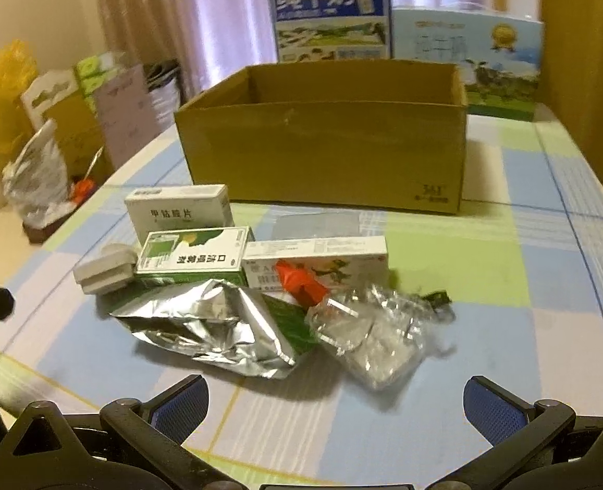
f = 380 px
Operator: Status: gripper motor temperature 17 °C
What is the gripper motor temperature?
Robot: The gripper motor temperature is 17 °C.
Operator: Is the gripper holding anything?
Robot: No, the gripper's jaws are apart with nothing between them.
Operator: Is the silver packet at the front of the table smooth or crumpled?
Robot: The silver packet is crumpled.
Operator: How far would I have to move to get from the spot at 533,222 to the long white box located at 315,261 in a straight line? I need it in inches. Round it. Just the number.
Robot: 10
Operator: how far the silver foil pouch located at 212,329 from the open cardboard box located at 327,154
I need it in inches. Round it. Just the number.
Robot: 9
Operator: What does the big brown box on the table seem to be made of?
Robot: It seems to be made of cardboard.
